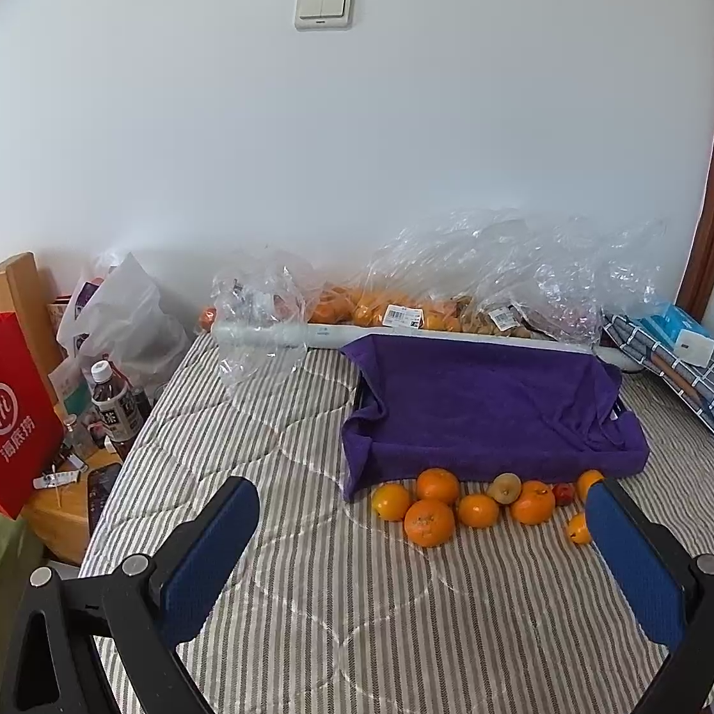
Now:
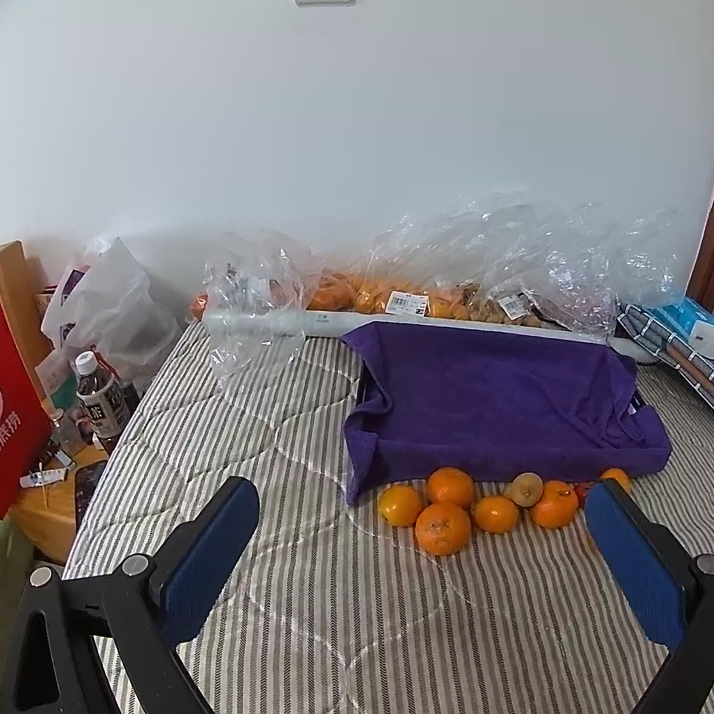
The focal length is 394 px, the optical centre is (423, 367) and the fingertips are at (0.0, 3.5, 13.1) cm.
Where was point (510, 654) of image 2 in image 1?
[488, 637]
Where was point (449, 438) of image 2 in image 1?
[441, 441]
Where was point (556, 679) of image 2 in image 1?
[531, 662]
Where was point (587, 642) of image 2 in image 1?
[560, 629]
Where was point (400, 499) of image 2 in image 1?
[391, 496]
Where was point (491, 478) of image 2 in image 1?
[476, 478]
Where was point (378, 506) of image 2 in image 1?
[372, 502]
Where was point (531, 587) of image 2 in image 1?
[509, 577]
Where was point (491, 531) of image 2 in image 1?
[474, 526]
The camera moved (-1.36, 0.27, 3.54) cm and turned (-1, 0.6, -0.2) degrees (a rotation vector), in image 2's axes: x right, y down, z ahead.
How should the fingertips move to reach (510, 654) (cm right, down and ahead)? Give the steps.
Same point in image 1: (488, 637)
Lens distortion: too large to triangulate
Estimated depth ≈ 21.4 cm
Right of the camera ≈ 6.0 cm
Down from the camera ≈ 19.9 cm
From the fingertips = (right, down, depth) - fingertips = (6.0, 19.9, 21.4) - (0.0, 3.5, 13.1) = (6.0, 16.4, 8.3) cm
Between the fingers? no
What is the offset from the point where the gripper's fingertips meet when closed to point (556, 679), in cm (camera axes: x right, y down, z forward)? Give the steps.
Same point in image 1: (531, 662)
Lens distortion: too large to triangulate
Estimated depth ≈ 19.7 cm
Right of the camera ≈ 9.3 cm
Down from the camera ≈ 21.6 cm
From the fingertips = (right, down, depth) - fingertips = (9.3, 21.6, 19.7) - (0.0, 3.5, 13.1) = (9.3, 18.1, 6.6) cm
Between the fingers? no
